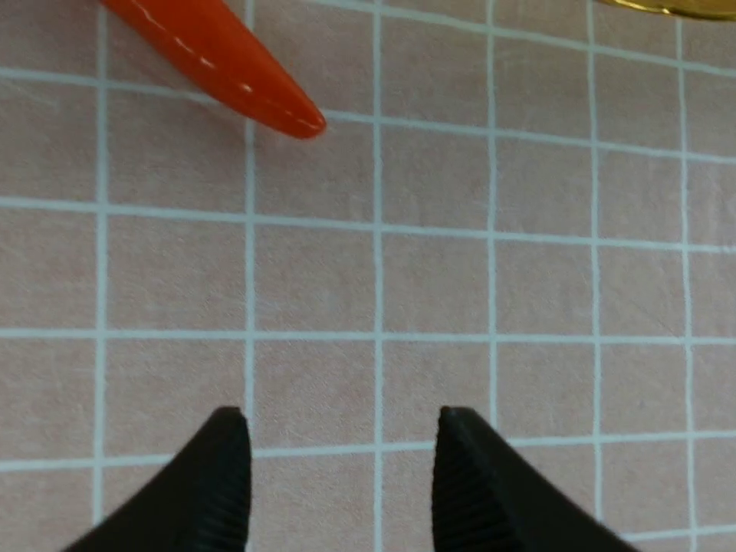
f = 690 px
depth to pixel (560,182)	11.3 in.
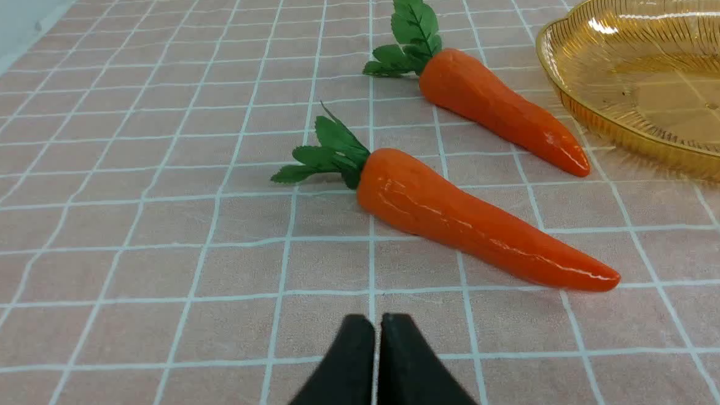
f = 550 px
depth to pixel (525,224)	11.4 in.
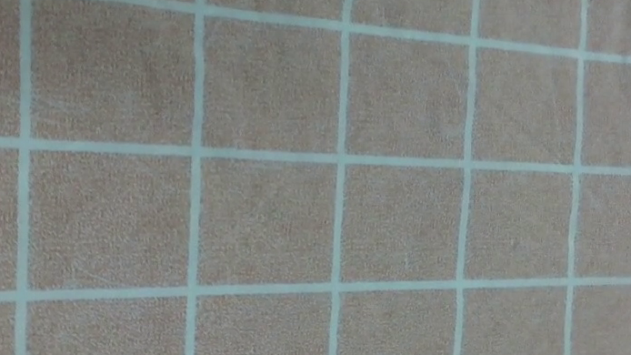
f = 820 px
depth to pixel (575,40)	11.8 in.
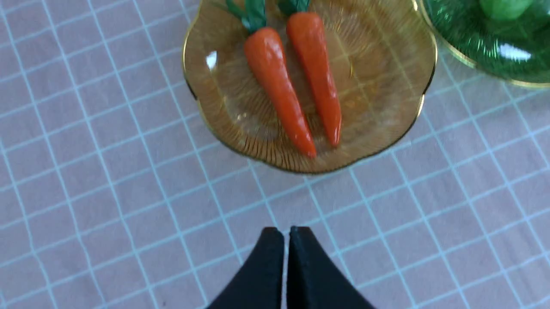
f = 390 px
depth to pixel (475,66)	16.5 in.
